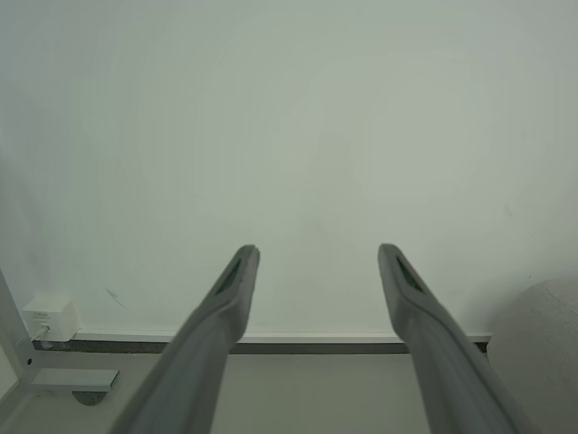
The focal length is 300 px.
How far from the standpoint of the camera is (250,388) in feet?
2.222

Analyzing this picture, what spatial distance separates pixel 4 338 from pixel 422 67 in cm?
92.7

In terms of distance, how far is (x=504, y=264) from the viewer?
0.678 m

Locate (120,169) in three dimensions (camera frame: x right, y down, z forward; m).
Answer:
(-0.331, -0.094, 0.597)

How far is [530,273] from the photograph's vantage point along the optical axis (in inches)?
27.04

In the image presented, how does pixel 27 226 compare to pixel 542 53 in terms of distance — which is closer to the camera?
pixel 542 53

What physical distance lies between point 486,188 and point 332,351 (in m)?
0.555

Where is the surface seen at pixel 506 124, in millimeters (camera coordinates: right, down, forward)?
(439, -189, 559)

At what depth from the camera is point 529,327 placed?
52.2 cm

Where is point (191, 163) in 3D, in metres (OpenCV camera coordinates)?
(-0.189, -0.105, 0.591)

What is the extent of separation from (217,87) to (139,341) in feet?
2.065

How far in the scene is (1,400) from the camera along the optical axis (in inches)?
21.33

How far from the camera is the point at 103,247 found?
0.658 m

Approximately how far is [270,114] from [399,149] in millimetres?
263

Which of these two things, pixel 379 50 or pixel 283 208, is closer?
pixel 379 50

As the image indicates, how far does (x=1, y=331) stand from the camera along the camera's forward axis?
538 millimetres

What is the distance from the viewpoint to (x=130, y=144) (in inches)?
22.80

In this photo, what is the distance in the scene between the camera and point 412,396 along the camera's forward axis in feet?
2.143

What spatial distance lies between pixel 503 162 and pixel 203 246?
26.52 inches

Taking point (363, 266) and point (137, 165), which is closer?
point (137, 165)

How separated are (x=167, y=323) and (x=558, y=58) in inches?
40.31
